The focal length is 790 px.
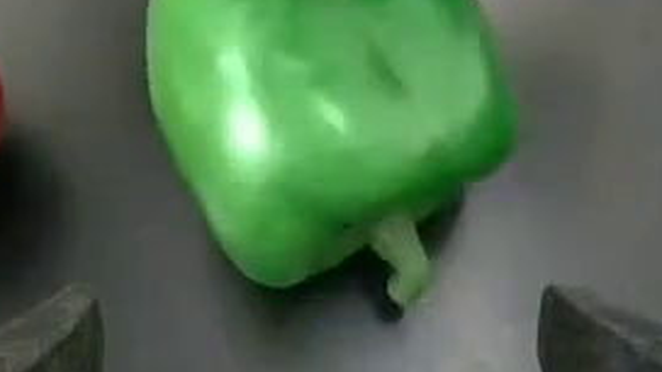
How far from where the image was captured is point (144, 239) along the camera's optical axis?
0.678 feet

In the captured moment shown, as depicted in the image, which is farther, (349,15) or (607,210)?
(607,210)

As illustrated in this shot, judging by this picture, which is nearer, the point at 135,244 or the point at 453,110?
the point at 453,110

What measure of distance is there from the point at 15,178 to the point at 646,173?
170mm

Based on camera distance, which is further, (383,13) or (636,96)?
(636,96)

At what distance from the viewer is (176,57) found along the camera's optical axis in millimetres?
160

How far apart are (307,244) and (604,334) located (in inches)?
2.92

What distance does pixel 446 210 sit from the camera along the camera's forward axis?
0.689 ft

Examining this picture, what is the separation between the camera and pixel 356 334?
197 mm

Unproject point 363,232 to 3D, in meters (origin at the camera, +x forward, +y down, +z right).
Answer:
(0.162, 0.009, 0.006)

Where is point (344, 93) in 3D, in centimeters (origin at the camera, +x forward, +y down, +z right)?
(14.9, -1.7, 0.2)

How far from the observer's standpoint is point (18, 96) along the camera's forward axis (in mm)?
223

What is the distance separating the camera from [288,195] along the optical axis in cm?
14.9

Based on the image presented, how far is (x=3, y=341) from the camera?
0.08 meters

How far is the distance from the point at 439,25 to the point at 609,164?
81mm

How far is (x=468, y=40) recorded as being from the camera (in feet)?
0.52

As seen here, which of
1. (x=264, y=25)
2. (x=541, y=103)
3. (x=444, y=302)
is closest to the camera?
(x=264, y=25)

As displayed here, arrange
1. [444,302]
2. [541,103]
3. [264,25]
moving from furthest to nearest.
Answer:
[541,103]
[444,302]
[264,25]

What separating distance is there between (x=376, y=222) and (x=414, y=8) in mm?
43

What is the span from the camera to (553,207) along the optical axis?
210 millimetres

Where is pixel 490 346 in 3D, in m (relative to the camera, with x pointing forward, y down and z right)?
(0.196, 0.039, 0.038)

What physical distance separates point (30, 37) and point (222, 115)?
111mm

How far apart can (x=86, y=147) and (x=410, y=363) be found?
106 millimetres
